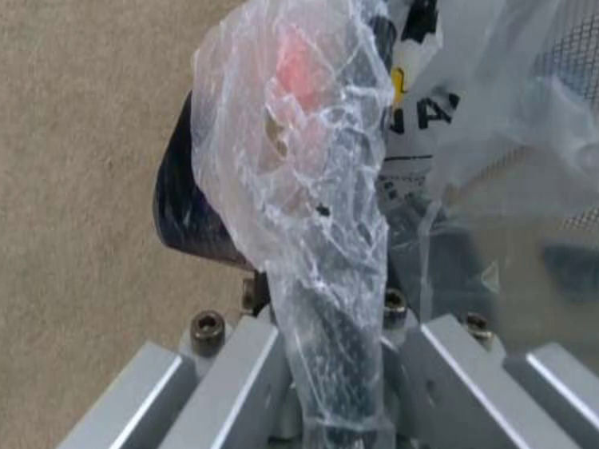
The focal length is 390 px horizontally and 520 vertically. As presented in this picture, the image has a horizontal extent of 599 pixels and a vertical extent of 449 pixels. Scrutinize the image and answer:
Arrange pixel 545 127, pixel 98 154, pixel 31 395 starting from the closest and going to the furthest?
1. pixel 545 127
2. pixel 31 395
3. pixel 98 154

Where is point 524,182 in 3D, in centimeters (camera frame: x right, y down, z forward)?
(12.6, -1.8, 22.5)

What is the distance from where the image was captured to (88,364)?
393mm

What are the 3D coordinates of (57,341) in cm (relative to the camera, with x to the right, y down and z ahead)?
(-25.0, 9.1, 38.7)

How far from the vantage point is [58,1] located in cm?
45.7

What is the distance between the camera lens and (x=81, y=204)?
0.420 meters

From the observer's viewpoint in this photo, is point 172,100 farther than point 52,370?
Yes

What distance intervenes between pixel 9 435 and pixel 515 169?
45.3 centimetres

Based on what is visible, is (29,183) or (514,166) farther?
(29,183)

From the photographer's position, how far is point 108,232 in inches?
16.59

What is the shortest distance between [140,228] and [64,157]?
10.6 centimetres

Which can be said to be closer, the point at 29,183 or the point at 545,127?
the point at 545,127

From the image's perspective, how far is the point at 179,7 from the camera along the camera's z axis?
0.490m

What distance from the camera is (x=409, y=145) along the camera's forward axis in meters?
0.207

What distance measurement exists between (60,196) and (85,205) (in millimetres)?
28

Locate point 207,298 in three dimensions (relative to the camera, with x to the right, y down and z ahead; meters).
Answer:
(-0.103, 0.061, 0.431)

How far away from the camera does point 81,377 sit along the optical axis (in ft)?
1.276

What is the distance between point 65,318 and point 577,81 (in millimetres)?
451

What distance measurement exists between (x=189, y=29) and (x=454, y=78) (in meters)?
0.394

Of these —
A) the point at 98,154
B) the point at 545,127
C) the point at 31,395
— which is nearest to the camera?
the point at 545,127

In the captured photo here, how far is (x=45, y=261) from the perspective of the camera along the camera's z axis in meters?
0.398

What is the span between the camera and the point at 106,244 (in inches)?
16.48

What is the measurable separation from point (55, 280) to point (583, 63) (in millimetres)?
460
